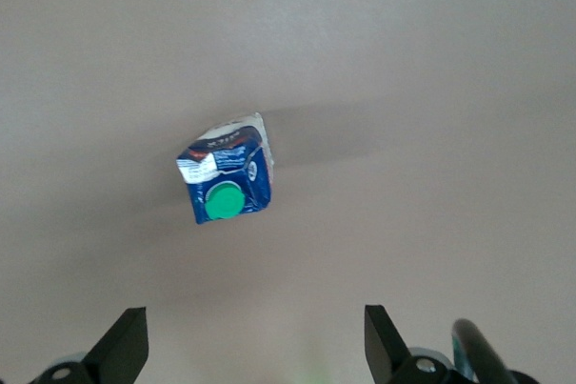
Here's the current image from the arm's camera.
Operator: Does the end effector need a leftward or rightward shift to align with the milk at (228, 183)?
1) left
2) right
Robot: 1
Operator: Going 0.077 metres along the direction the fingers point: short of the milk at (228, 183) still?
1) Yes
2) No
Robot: 1
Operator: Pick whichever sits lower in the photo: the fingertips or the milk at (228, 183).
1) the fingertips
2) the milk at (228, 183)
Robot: 1
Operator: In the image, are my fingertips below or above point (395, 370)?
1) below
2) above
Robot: 2
